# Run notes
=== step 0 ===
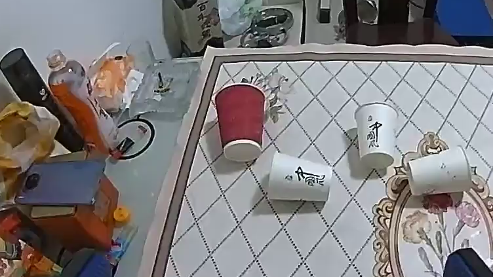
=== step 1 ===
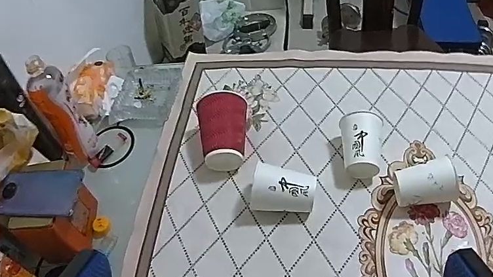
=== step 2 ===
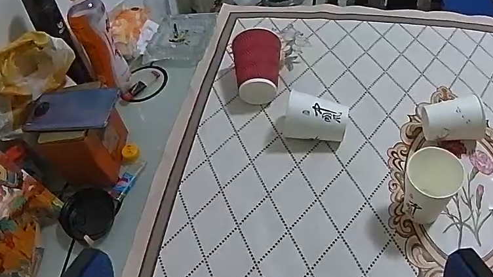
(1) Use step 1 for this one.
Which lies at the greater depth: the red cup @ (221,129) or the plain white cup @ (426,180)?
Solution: The red cup
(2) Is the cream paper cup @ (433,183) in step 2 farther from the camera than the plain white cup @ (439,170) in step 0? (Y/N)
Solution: N
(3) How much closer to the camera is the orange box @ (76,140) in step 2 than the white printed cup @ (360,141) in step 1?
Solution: 9.7 cm
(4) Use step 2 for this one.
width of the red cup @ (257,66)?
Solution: 7.6 cm
